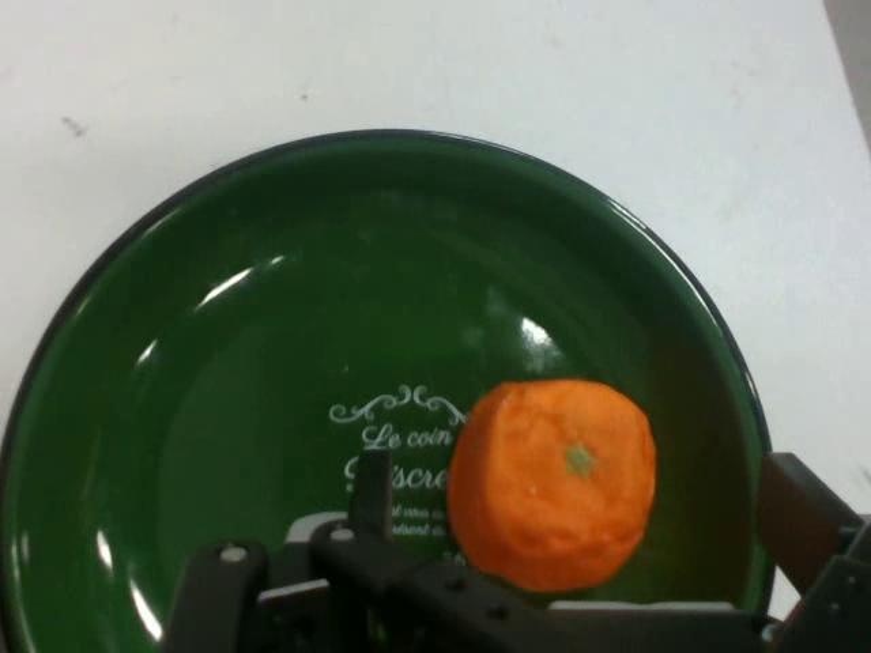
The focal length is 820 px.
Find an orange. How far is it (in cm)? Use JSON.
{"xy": [551, 482], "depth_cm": 21.9}
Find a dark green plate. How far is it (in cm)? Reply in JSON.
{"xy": [245, 393], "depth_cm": 27.4}
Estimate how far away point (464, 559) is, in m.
0.257
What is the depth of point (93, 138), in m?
0.307
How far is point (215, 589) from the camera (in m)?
0.110
